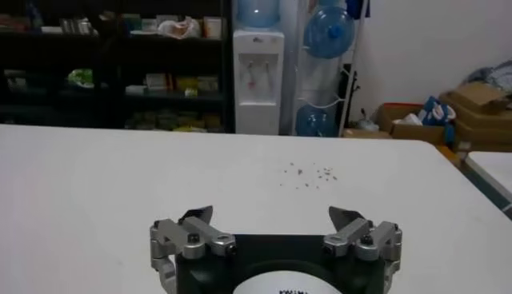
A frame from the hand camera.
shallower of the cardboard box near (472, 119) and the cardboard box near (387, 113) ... cardboard box near (472, 119)
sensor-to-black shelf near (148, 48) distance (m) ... 1.840
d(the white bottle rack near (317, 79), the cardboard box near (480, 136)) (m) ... 1.128
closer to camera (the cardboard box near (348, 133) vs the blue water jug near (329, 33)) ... blue water jug
